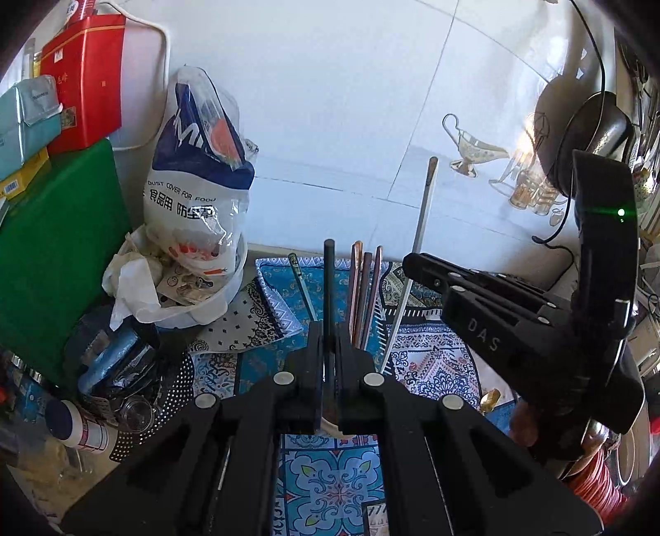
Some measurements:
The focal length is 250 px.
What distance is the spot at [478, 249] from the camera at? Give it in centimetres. Seen from the camera, the spot at [478, 249] lies at a depth of 44 centimetres.
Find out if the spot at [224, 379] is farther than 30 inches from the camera nope
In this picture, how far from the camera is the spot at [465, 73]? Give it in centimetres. The spot at [465, 73] appears at a camera distance of 22 centimetres.
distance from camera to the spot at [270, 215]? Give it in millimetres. The range from the camera to the spot at [270, 215] is 383 millimetres.
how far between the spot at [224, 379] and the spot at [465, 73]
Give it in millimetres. A straight line from the spot at [224, 379] to the spot at [465, 73] would be 515 millimetres long.
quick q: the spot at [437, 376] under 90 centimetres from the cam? yep
